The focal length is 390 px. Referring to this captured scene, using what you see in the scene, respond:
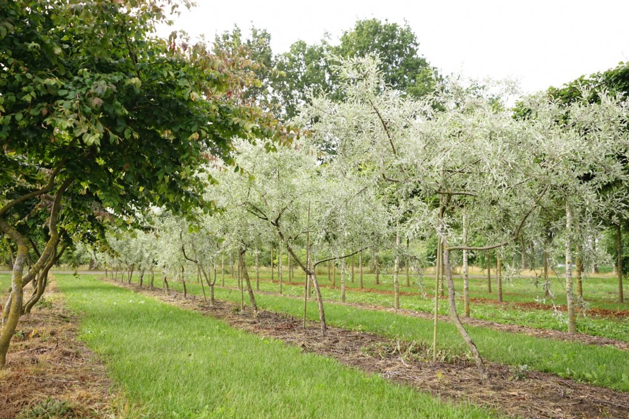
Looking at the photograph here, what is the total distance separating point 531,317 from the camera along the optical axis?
15.7 m

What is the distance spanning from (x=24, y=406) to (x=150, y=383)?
1.64 meters

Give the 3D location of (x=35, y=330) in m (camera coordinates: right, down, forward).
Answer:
(-6.70, 2.90, 9.45)

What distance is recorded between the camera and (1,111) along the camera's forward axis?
494cm

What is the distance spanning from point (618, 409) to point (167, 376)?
7072 mm

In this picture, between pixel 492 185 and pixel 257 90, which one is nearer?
pixel 492 185

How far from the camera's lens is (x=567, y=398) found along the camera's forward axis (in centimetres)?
639

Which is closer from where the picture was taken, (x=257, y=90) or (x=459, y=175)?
(x=459, y=175)

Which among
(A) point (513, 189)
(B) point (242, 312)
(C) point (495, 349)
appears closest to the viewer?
(A) point (513, 189)

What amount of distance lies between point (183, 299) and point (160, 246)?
341cm

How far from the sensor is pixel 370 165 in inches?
346

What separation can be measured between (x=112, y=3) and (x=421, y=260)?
29.2 feet

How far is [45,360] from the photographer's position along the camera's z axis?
7148 mm

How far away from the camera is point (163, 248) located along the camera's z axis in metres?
20.9

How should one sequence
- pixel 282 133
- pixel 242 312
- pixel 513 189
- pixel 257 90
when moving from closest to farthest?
pixel 282 133 < pixel 513 189 < pixel 242 312 < pixel 257 90

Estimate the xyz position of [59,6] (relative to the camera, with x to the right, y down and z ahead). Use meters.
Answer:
(-3.46, -2.75, 5.33)

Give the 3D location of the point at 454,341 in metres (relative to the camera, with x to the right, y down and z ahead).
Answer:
(3.58, 3.39, 10.10)

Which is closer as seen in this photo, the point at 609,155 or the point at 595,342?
the point at 609,155

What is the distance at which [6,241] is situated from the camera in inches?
373

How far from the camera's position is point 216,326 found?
11.8 m

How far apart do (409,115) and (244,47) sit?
3.46m

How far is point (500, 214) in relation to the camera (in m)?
7.77

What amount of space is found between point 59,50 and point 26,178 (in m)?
3.70
